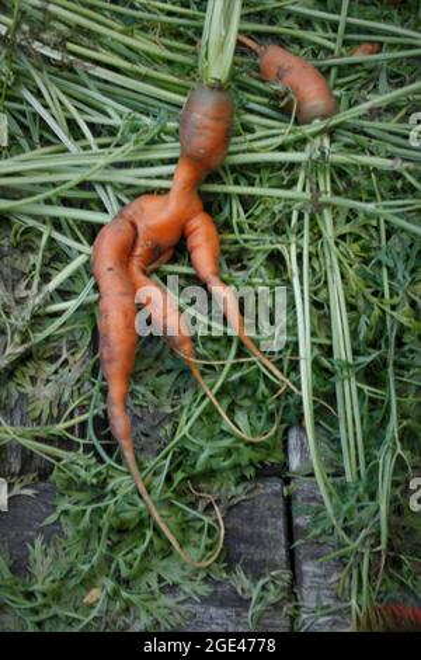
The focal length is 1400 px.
The real width of the carrot @ <152, 250> is roughly seven centimetres.
Lengthwise, the small carrot piece @ <295, 80> comes in at around six centimetres.
Measured from the camera, the small carrot piece @ <295, 80> is seventy centimetres away.
